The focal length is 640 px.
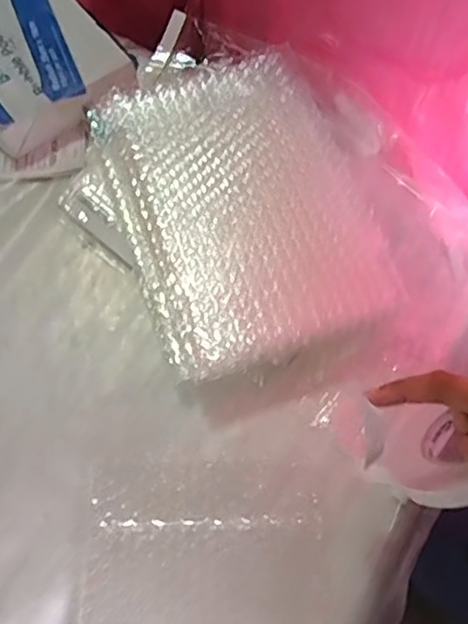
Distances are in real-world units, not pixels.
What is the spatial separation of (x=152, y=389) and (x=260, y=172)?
21.9 cm

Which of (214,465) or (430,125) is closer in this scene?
(214,465)

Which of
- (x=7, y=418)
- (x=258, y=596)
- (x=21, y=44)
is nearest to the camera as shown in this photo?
(x=258, y=596)

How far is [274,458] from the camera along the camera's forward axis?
0.521m

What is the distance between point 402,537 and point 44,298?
0.373 m

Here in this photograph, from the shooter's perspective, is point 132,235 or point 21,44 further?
point 21,44

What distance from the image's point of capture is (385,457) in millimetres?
445

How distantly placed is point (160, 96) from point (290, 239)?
0.205m

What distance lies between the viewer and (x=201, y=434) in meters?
0.534

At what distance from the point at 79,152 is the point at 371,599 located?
484 millimetres

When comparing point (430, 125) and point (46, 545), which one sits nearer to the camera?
point (46, 545)

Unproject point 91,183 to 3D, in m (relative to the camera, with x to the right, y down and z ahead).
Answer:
(-0.133, -0.122, 0.608)

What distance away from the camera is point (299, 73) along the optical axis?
630 mm

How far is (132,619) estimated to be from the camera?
0.484m

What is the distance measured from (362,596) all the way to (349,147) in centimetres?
41.6

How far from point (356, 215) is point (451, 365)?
0.529 ft

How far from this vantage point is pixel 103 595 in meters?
0.493

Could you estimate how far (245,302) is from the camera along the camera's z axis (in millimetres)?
532

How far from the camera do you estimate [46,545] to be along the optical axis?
51.0cm

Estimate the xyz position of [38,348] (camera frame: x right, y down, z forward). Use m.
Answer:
(-0.171, 0.031, 0.571)

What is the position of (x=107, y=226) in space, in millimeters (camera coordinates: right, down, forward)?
(-118, -81, 608)

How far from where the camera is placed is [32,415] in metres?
0.546

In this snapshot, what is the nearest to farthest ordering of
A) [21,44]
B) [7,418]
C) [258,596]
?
[258,596], [7,418], [21,44]
